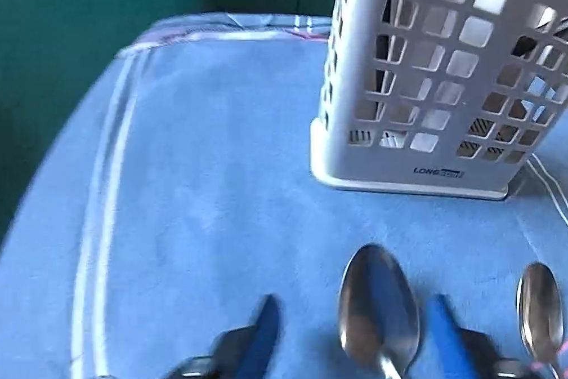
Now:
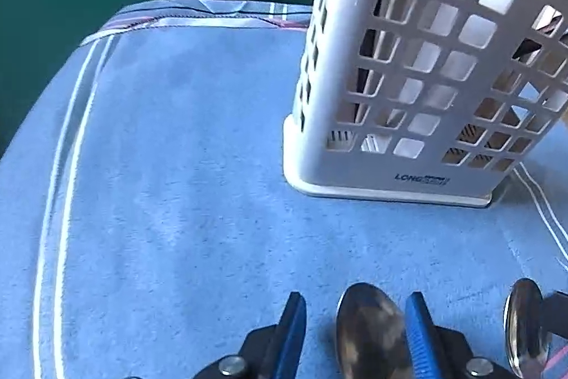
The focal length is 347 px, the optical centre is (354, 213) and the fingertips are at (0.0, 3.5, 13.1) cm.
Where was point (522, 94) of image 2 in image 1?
[525, 88]
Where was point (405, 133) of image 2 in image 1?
[419, 128]
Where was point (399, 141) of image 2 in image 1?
[415, 136]
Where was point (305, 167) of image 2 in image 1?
[330, 162]
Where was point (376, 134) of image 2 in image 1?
[393, 130]
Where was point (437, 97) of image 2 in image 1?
[446, 94]
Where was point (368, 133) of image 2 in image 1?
[386, 129]
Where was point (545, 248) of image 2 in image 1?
[561, 238]
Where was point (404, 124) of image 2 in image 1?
[418, 120]
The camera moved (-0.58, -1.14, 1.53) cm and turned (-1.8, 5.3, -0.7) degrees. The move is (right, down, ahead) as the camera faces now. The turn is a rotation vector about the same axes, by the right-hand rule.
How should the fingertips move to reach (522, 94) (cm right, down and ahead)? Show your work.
In image 1: (525, 88)
Lens distortion: too large to triangulate
Depth ~ 15.1 cm
Right of the camera ~ 8.4 cm
Down from the camera ~ -5.9 cm
Offset = (right, down, depth) - fingertips = (8.4, -5.9, 15.1) - (0.0, 3.5, 13.1) = (8.4, -9.4, 2.0) cm
Is that point where the fingertips would close? no
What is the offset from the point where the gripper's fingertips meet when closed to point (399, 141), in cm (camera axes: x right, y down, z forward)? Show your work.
In image 1: (415, 136)
Lens distortion: small
With the camera's turn undone = (415, 136) rotated by (1.8, -5.3, 0.7) degrees = (384, 126)
Parallax in x = 384 - 399 = -15 px
Pixels from centre = 384 - 354 = 30 px
Depth = (focal length * move right - pixels from centre * move ahead) / parallax = (347 * (-0.58) - 30 * 1.53) / (-15) = (-201.26 - 45.9) / (-15) = -247.16 / (-15) = 16.5 cm
Right of the camera = (x - centre x) * depth / focal length = (399 - 354) * 16.5 / 347 = 2.1 cm
Down from the camera = (y - centre y) * depth / focal length = (141 - 213) * 16.5 / 347 = -3.4 cm
Offset = (right, down, depth) - fingertips = (2.1, -3.4, 16.5) - (0.0, 3.5, 13.1) = (2.1, -6.9, 3.4) cm
Is that point where the fingertips would close? no
